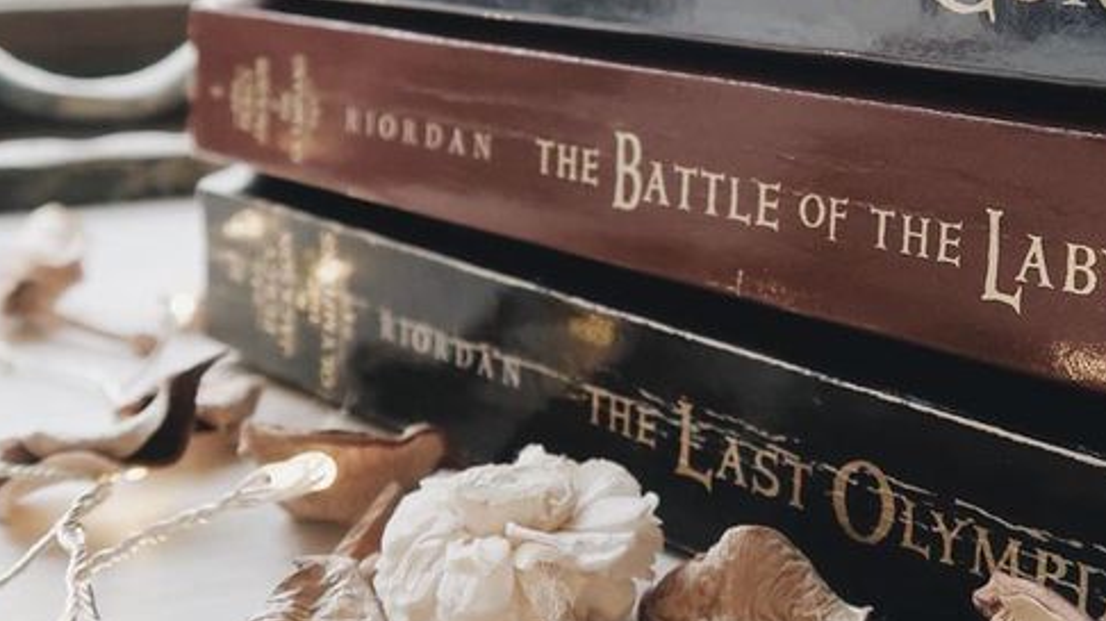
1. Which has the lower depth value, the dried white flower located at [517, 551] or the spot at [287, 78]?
the dried white flower located at [517, 551]
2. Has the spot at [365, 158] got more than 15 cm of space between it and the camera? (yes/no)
yes
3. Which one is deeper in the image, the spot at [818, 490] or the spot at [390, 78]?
the spot at [390, 78]
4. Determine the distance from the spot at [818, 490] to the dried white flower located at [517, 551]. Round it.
3 cm
